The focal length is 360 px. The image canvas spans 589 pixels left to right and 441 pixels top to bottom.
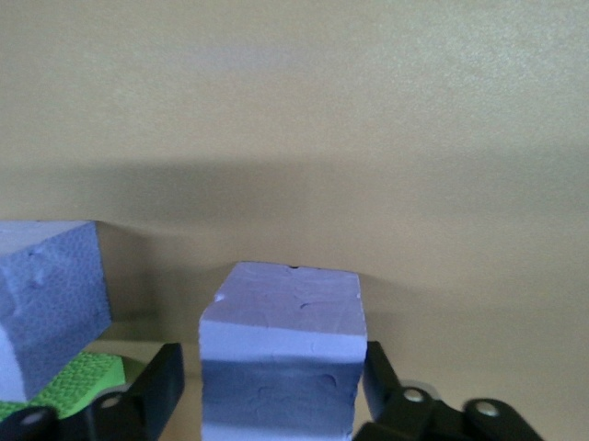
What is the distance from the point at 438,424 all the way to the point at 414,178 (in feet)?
0.331

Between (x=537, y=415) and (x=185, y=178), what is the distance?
223 mm

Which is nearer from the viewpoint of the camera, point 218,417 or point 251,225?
point 218,417

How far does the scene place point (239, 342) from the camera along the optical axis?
0.126 m

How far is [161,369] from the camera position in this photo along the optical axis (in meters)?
0.130

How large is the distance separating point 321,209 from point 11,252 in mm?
129

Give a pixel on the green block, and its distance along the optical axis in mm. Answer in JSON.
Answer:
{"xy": [78, 381], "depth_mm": 183}

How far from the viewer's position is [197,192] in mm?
173

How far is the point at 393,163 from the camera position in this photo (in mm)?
162

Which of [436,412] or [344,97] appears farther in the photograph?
[344,97]

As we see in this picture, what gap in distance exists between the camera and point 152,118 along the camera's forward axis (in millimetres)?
166

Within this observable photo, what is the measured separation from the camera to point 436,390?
19.1 cm

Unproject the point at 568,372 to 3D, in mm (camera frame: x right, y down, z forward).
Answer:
(140, 78, 182)

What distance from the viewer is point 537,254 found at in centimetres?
16.7

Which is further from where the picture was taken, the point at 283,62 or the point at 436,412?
the point at 283,62

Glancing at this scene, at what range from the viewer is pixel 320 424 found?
132mm

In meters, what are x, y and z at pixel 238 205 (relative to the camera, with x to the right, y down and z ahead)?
(-0.028, -0.008, 0.173)

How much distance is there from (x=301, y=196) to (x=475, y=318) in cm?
10.7
